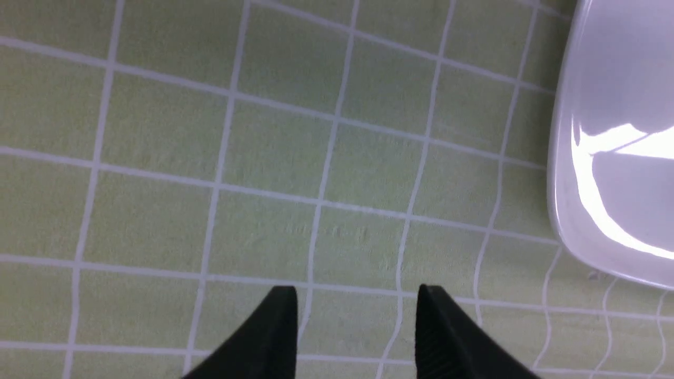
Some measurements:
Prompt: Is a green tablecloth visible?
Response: yep

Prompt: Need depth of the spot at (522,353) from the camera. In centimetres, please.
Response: 27.8 cm

